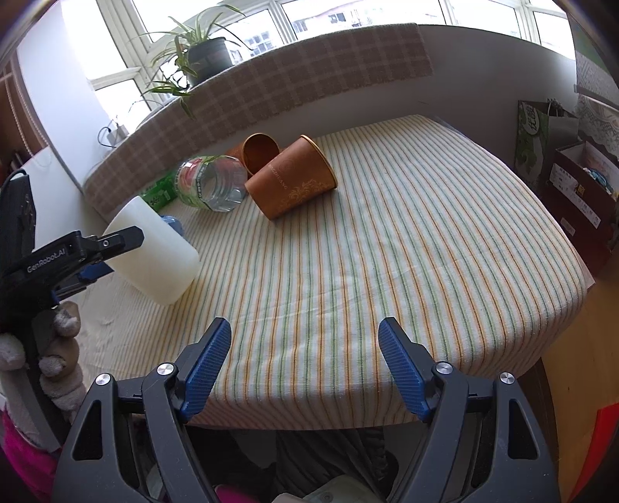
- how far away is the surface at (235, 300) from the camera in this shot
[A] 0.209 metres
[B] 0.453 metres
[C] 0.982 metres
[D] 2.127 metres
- A
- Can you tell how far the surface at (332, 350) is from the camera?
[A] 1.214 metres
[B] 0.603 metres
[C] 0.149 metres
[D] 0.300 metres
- C
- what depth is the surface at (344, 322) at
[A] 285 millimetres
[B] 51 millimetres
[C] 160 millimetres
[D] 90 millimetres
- C
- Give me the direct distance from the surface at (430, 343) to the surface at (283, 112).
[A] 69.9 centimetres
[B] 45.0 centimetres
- B
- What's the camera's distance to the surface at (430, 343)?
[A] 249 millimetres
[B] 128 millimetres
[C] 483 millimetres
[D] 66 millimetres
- B
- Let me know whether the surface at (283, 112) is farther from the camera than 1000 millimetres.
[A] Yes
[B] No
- B
